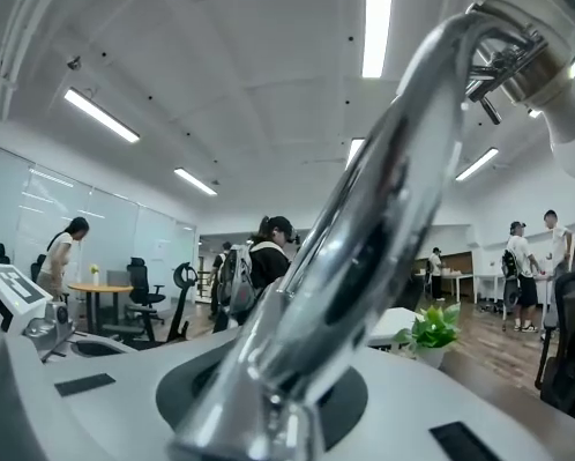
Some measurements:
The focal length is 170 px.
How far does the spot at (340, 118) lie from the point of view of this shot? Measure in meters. Around 2.630 meters.
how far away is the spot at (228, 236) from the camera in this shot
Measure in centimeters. Around 467.0 centimeters.
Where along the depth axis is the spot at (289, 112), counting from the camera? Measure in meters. Around 2.568 meters.
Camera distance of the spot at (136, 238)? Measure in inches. Around 108.4 inches.
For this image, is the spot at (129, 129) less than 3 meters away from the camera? Yes.
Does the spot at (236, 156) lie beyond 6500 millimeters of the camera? No.
